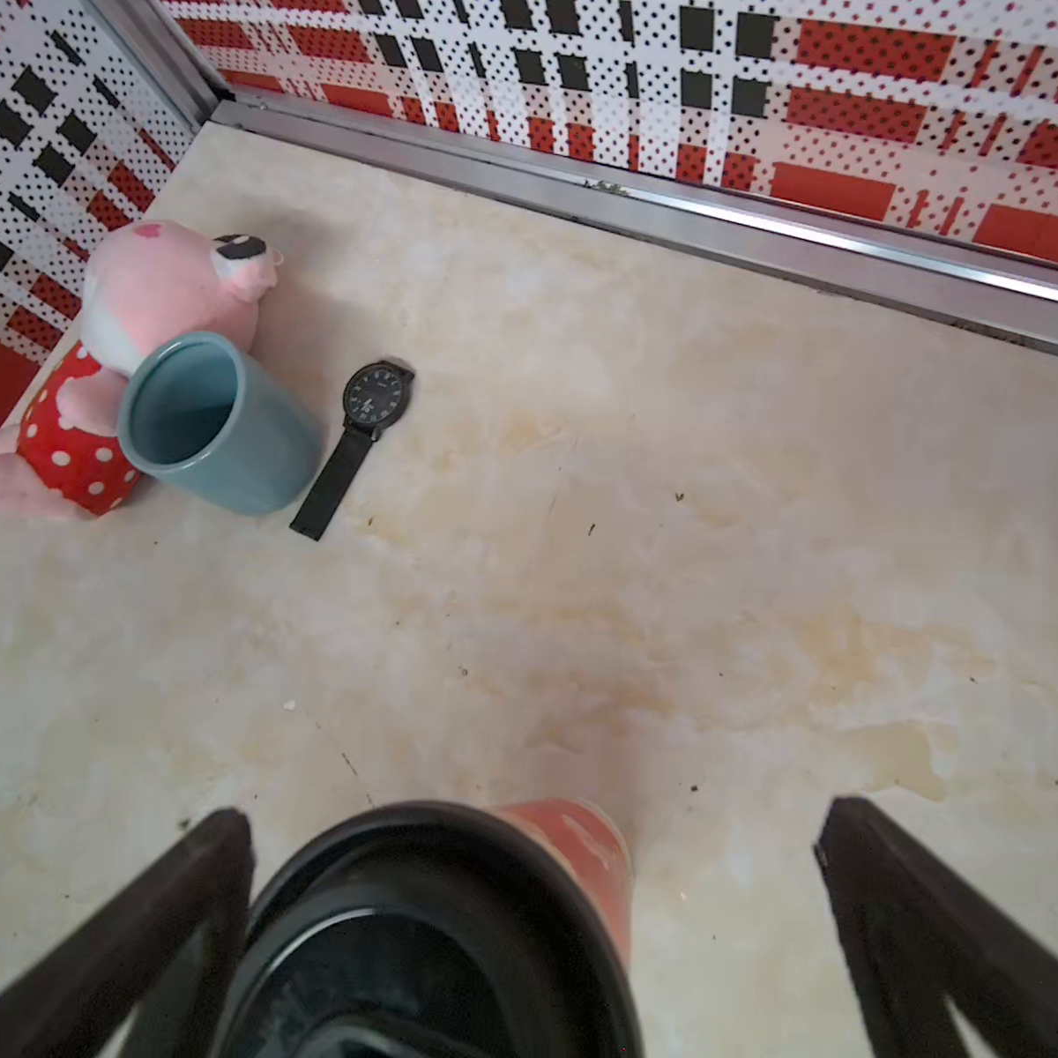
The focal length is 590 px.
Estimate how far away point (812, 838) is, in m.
0.252
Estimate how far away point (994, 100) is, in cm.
27.7
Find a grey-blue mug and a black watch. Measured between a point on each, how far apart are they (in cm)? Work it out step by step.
Grey-blue mug: at (230, 438), depth ≈ 29.4 cm
Black watch: at (377, 391), depth ≈ 36.1 cm
Difference across the image ≈ 6.6 cm
Depth difference = 36.1 - 29.4 = 6.7 cm
Total distance = √(difference across the image² + depth difference²) = √(6.6² + 6.7²) = 9.4 cm
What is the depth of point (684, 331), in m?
0.334
